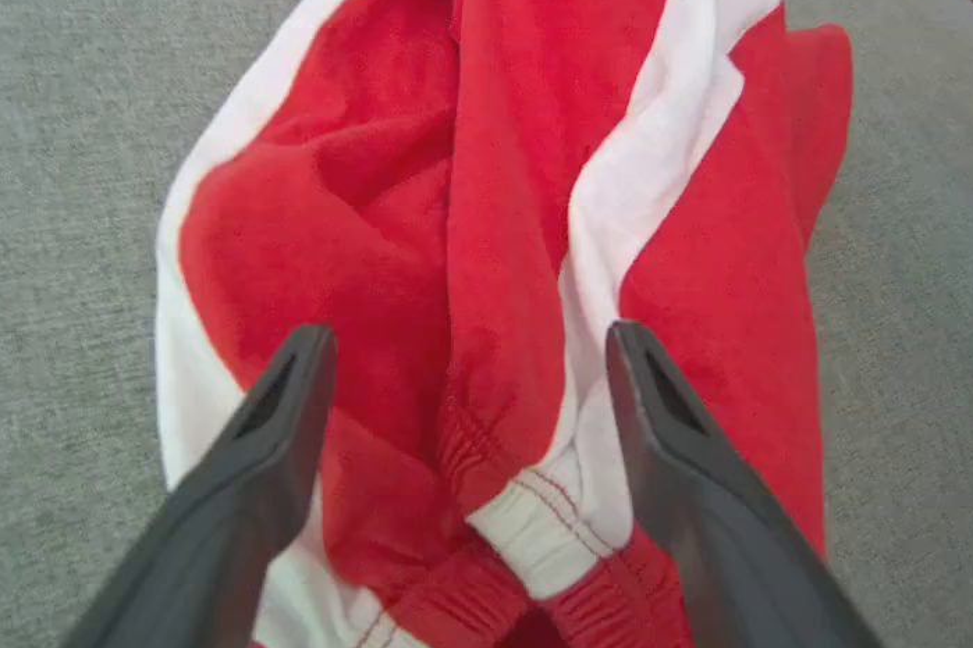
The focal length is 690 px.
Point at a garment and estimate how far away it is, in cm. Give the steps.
Pixel: (517, 155)
Edge pixels: (157, 297), (810, 316)
Apparent span = sqrt((810 - 157)^2 + (316 - 297)^2) = 653 px
True span ≈ 14.5 cm
Distance from the camera = focal length * true span / apparent span = 690 * 14.5 / 653 = 15.3 cm
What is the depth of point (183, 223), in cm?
14.5
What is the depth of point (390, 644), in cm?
10.9
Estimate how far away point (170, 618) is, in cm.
6.0
